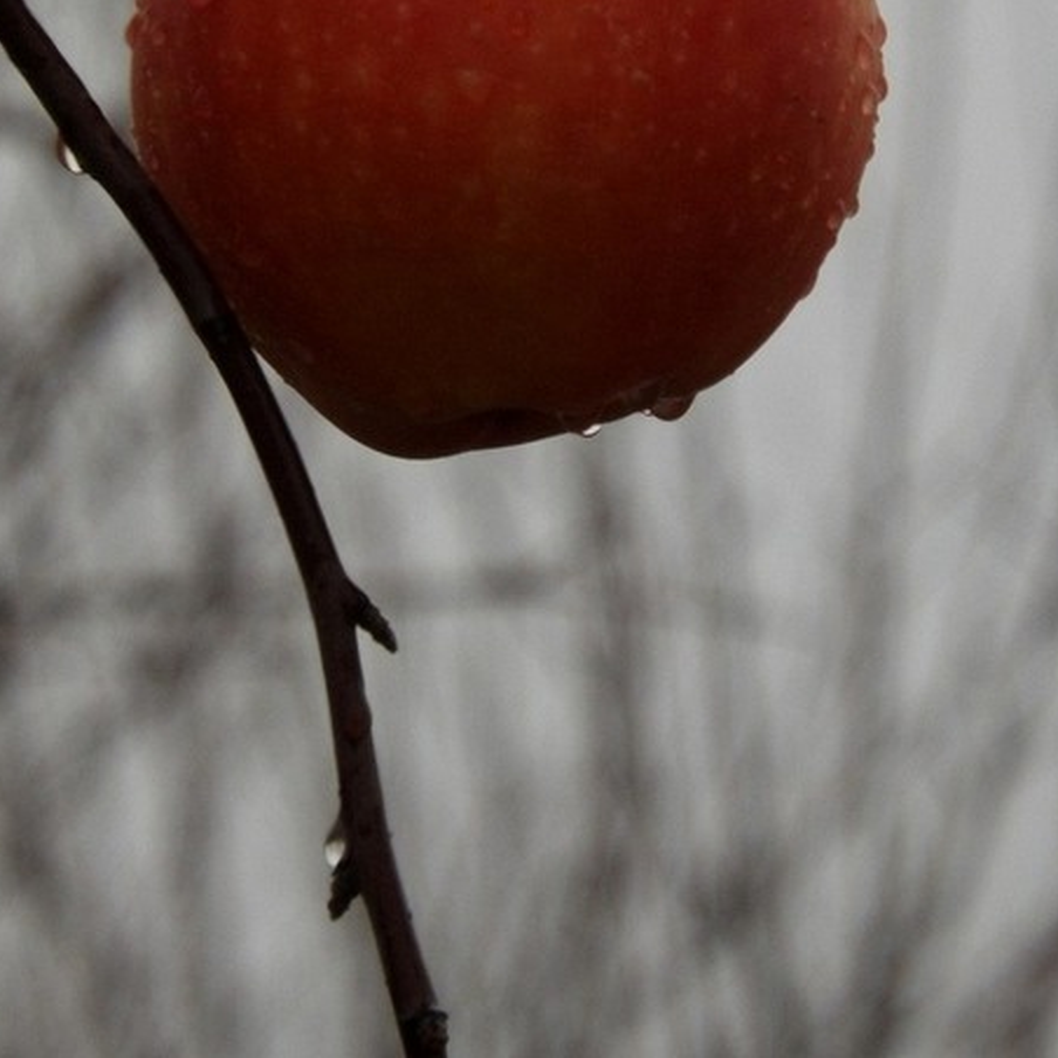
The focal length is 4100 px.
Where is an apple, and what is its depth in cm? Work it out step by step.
Location: (509, 92)
Opposite edges: (136, 120), (881, 64)
Size in the image = √((881 - 136)² + (120 - 64)²) = 747 px
Real size ≈ 8.0 cm
Distance from the camera = focal length · real size / size in the image = 4100 · 8.0 / 747 = 43.9 cm
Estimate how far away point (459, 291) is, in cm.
43.9
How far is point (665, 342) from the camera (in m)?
0.456
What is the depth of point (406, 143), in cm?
43.0
